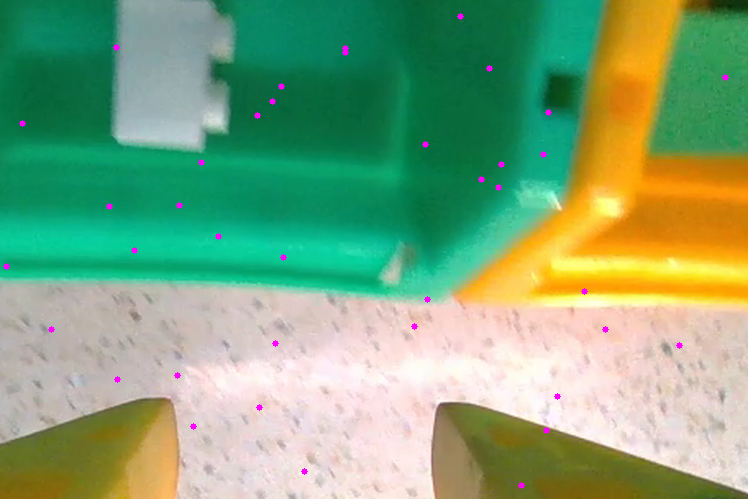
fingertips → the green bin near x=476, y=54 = 0.074 m
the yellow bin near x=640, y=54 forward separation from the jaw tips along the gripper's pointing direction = 0.026 m
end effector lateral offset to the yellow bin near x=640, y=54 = right by 0.049 m
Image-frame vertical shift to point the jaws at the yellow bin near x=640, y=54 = up
